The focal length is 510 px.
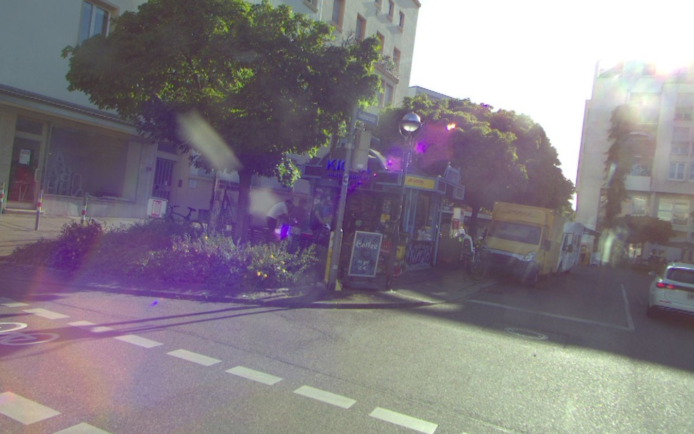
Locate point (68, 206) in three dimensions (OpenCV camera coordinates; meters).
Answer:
(-8.89, -0.32, 15.80)

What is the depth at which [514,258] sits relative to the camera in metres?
17.4

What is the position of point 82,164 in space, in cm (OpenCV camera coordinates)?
(-1095, -208, 2048)

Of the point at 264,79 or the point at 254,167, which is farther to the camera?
the point at 254,167

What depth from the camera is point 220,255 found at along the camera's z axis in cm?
890

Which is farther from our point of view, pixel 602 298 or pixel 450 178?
pixel 602 298

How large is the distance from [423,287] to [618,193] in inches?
1552

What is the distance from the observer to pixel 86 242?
8.36 m

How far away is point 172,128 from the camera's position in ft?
31.2

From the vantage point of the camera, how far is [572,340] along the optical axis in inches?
343

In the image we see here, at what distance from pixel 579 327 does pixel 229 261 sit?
690cm

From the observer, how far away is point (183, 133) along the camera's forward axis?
9705 millimetres

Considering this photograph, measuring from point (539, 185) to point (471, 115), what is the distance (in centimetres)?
467

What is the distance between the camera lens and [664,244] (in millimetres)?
40499

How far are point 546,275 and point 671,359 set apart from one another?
41.4 ft

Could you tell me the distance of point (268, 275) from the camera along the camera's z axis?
9.02 metres

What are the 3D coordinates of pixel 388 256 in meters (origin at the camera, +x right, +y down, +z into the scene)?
(1.13, 1.04, 14.16)

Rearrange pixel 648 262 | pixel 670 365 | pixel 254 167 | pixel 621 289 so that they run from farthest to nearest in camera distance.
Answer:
1. pixel 648 262
2. pixel 621 289
3. pixel 254 167
4. pixel 670 365

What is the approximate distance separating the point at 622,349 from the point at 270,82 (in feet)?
23.5

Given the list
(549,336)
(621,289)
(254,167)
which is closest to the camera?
(549,336)

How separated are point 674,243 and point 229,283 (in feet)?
135

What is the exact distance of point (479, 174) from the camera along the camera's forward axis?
18.7 m
